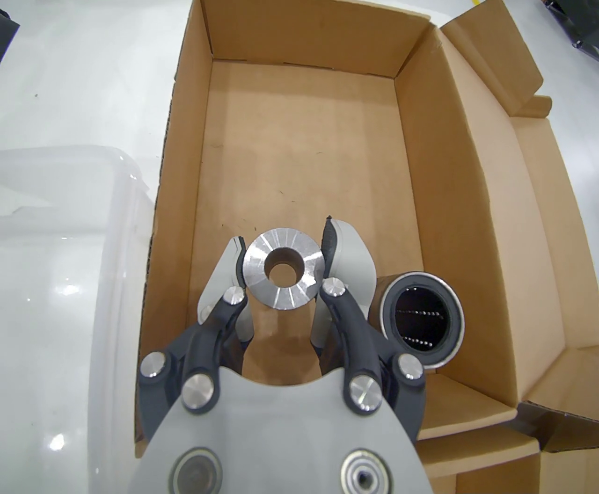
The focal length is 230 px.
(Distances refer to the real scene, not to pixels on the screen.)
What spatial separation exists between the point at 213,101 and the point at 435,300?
253mm

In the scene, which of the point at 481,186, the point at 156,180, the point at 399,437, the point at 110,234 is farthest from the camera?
the point at 156,180

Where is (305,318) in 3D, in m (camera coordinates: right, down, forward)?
(0.010, 0.066, 0.181)

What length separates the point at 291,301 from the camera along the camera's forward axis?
0.105 meters

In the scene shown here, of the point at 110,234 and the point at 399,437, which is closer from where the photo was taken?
the point at 399,437

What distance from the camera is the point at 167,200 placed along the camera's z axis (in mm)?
135

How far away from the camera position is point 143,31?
0.234 meters

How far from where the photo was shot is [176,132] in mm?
146

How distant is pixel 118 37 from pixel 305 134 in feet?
0.799

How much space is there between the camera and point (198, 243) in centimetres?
18.4

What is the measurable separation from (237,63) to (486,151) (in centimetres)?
25.1

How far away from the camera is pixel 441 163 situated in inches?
7.40

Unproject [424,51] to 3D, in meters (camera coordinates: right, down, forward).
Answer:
(0.129, -0.183, 0.204)

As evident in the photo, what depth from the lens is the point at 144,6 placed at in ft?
0.796

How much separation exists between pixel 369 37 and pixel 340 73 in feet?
0.143

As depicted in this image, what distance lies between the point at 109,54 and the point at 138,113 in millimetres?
94

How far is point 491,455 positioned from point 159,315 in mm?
206

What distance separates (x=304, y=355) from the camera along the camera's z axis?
0.174 meters

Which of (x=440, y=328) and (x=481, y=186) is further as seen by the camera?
(x=481, y=186)

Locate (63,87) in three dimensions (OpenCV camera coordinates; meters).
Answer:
(-0.236, -0.155, 0.207)

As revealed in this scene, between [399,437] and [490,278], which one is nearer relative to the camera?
[399,437]

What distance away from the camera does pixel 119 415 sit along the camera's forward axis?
0.079 meters

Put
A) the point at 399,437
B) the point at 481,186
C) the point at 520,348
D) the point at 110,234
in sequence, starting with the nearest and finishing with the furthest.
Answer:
the point at 399,437, the point at 110,234, the point at 520,348, the point at 481,186
